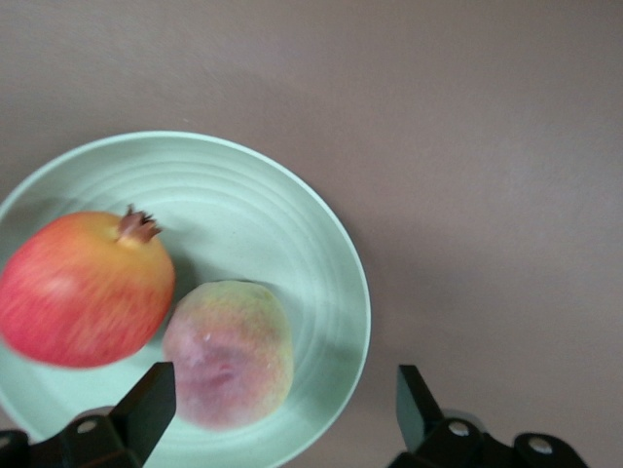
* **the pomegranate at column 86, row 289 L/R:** Left
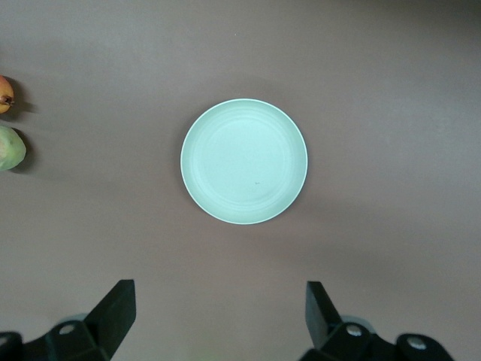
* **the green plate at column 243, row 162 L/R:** Right
